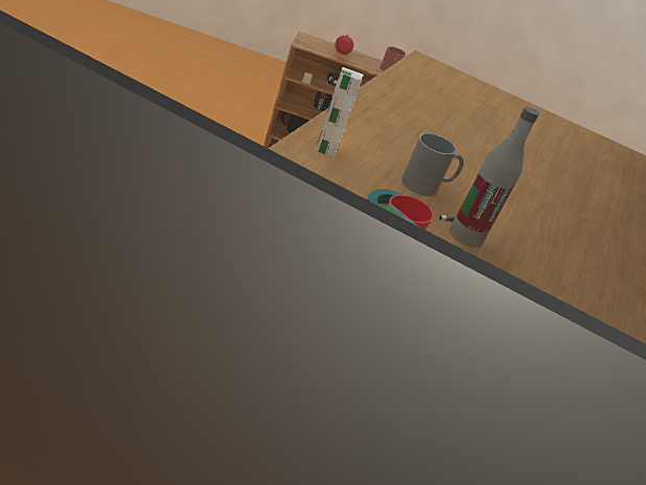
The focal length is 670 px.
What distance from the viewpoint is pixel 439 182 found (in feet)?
4.94

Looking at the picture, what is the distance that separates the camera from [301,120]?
290.2cm

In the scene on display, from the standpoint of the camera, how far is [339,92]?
144.3 centimetres

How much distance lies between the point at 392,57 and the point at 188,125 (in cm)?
223.0

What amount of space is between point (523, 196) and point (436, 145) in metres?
0.29

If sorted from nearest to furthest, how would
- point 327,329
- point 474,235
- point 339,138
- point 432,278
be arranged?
1. point 432,278
2. point 327,329
3. point 474,235
4. point 339,138

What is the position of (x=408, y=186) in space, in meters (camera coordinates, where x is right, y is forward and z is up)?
(0.192, 1.513, 0.126)

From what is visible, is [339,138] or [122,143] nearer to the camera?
[122,143]

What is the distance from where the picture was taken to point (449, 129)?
6.061ft

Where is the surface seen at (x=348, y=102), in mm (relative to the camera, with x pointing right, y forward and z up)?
(56, 1451, 302)

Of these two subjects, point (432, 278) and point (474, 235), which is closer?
point (432, 278)

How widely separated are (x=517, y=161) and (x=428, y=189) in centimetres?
25.8

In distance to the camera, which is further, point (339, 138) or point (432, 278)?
point (339, 138)

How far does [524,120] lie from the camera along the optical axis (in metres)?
1.25

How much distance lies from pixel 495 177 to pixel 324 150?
1.336ft

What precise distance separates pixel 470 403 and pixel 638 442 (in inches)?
5.03

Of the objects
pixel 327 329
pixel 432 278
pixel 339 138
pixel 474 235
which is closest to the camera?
pixel 432 278

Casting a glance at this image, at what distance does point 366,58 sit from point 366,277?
2359 mm

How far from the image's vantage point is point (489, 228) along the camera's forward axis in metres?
1.38

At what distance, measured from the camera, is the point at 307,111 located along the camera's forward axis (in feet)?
9.35

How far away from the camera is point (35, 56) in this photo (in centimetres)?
59.9

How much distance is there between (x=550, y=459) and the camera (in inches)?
21.73

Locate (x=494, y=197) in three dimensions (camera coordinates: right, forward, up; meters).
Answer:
(0.337, 1.323, 0.088)
